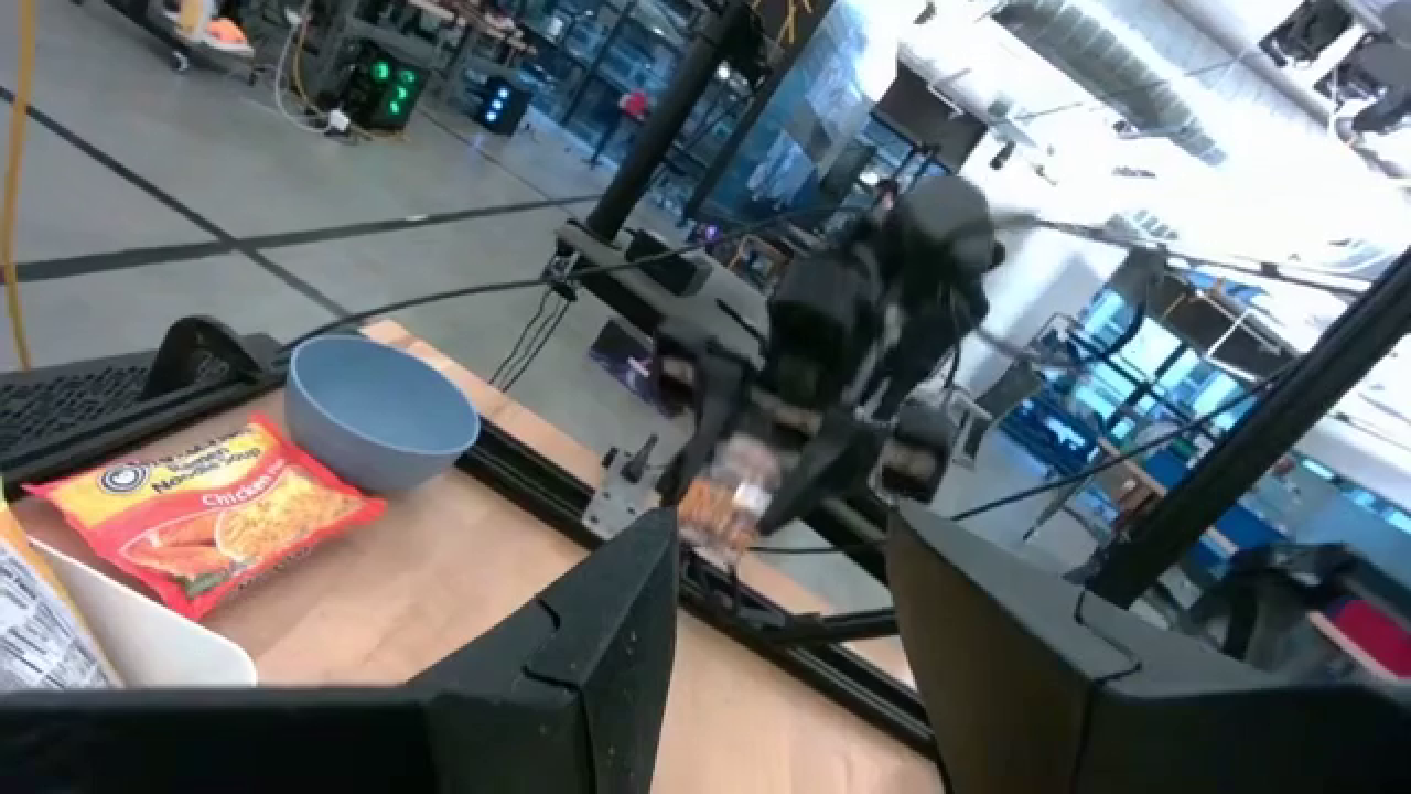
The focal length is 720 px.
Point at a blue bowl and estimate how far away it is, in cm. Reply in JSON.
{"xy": [384, 420], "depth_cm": 60.6}
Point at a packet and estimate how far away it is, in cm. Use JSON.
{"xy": [208, 514], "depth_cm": 41.9}
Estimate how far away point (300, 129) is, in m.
3.698
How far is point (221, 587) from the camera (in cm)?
39.3
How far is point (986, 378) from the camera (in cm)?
472.2
